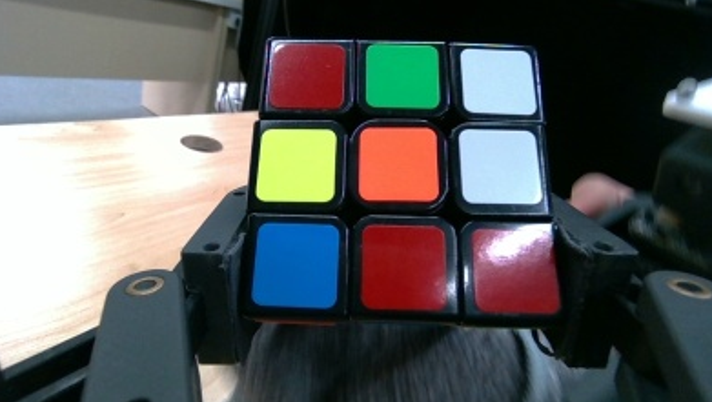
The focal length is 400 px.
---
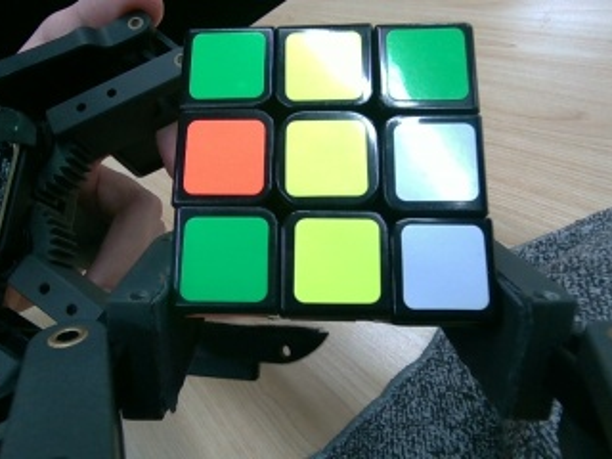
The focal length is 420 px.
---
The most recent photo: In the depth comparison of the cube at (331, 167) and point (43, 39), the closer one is the cube at (331, 167).
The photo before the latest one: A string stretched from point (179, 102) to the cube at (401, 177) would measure 2.115 meters.
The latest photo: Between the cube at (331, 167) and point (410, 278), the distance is 0.024 meters.
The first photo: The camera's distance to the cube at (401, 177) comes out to 0.084 meters.
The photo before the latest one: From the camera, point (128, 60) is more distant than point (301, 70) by 1.446 meters.
